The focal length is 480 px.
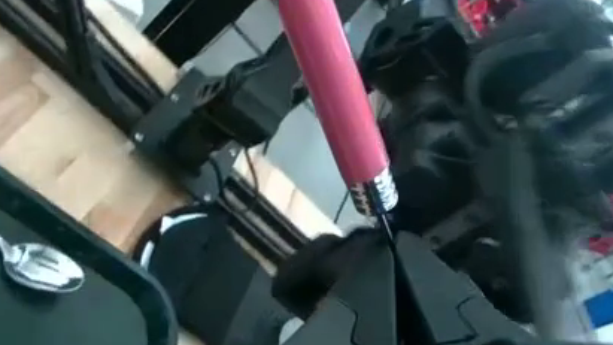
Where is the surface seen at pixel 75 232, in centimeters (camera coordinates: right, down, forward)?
(-21.8, 5.6, 46.5)

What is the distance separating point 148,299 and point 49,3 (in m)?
0.38

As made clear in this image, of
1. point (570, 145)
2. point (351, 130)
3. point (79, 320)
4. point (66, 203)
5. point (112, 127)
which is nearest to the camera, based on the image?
point (351, 130)

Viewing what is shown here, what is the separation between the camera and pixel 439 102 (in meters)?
0.27

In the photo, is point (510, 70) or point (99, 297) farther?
point (99, 297)

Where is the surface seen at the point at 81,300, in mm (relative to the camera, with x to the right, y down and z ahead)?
(-206, 117, 450)

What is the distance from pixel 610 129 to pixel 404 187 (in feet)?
0.29

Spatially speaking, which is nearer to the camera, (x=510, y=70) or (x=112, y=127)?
(x=510, y=70)

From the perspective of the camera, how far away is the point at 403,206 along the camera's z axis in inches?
8.96

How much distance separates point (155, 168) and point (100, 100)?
0.10 m

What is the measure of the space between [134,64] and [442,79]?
508 mm

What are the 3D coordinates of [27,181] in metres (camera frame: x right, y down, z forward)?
(-0.265, 0.008, 0.471)

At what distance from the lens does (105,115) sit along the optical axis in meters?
0.60

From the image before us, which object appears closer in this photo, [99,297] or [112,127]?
[99,297]

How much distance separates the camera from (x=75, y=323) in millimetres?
435

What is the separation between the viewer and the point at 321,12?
0.323 feet

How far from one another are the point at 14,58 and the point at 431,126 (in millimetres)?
498

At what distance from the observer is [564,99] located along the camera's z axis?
0.628ft

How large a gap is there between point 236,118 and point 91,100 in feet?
0.63

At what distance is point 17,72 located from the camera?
538 millimetres

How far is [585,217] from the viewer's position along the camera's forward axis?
0.19 m

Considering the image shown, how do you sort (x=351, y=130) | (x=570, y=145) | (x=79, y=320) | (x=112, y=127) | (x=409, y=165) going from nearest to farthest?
(x=351, y=130)
(x=570, y=145)
(x=409, y=165)
(x=79, y=320)
(x=112, y=127)

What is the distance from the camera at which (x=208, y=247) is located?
59.9 centimetres
